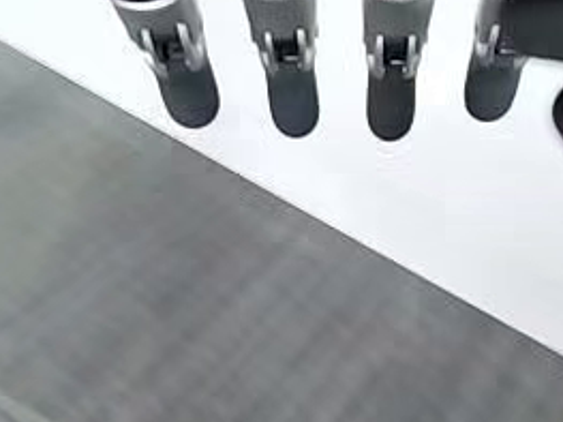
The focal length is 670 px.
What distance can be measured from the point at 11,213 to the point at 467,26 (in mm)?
509

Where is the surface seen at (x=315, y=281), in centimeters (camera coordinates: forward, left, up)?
(71.9, -3.7, -7.7)

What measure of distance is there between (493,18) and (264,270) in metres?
0.627

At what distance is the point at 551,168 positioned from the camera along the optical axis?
1.937 ft

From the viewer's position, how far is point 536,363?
66.0cm

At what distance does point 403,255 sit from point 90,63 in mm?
492

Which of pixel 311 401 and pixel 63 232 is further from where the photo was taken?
pixel 63 232

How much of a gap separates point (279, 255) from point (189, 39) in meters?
0.598

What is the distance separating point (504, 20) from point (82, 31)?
38.85 inches

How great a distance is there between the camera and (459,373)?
65.0cm

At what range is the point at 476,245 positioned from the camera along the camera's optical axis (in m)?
0.706

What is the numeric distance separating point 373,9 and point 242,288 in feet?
1.918

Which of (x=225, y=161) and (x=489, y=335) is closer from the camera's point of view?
(x=489, y=335)

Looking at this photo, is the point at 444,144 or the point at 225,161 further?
the point at 225,161

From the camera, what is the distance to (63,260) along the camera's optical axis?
726mm

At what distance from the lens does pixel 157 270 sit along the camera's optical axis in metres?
0.722

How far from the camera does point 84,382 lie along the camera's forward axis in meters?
0.634

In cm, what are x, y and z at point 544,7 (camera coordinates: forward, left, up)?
(6.3, -2.5, 2.0)

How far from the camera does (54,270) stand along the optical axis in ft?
2.353

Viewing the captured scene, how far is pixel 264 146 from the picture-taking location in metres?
0.870

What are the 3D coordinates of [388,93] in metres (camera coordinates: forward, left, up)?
(0.169, -0.027, 0.030)
